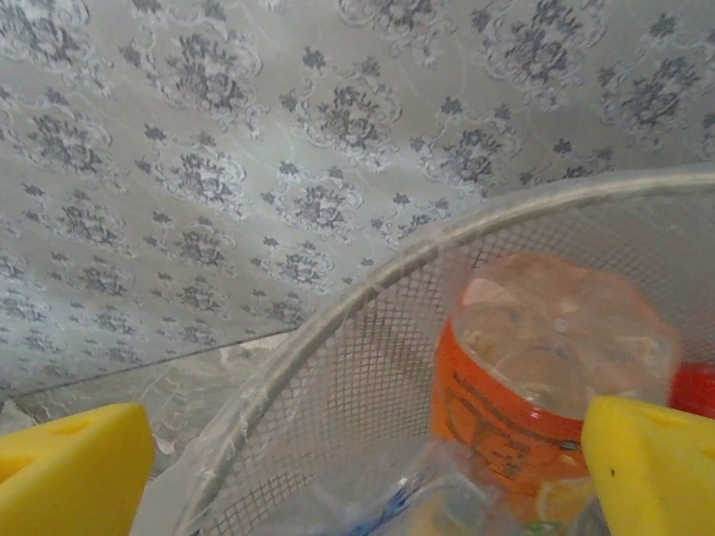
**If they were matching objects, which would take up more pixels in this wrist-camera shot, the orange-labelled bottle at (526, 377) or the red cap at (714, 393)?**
the orange-labelled bottle

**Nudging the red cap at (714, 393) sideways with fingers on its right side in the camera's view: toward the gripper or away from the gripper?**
toward the gripper

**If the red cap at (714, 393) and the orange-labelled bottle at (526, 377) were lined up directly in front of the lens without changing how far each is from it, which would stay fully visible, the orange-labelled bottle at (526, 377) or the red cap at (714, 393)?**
the orange-labelled bottle

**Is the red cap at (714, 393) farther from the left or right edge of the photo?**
left

